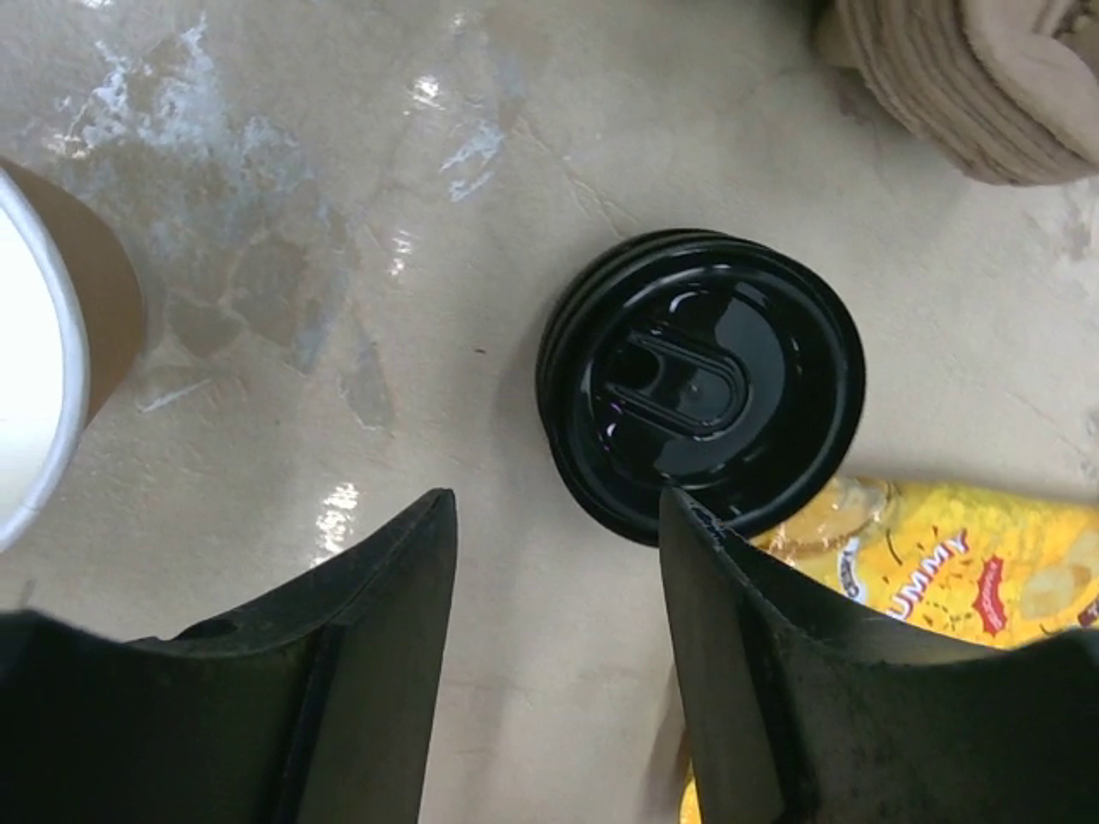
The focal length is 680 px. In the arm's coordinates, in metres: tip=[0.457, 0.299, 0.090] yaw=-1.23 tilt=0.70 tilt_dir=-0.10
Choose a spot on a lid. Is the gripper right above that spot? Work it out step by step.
Lid: pixel (704, 368)
Spot straight below the gripper: (480, 420)
Gap right in the picture ≈ 0.061 m
Gap up in the picture ≈ 0.020 m
Picture right, in the arm's axes = (cos(yaw), sin(yaw)) = (cos(-1.23), sin(-1.23)) = (0.334, -0.942)
Picture up, in the arm's axes = (-sin(yaw), cos(yaw)) = (0.942, 0.334)
Move = gap right × picture right + gap up × picture up = 0.061 × (0.334, -0.942) + 0.020 × (0.942, 0.334) = (0.039, -0.051) m
New position = tip + move = (0.457, 0.299) + (0.039, -0.051) = (0.496, 0.248) m
Distance to move = √(0.039² + (-0.051)²) = 0.064 m
Lined up (within 0.02 m)? 0.064 ≥ 0.02, so no
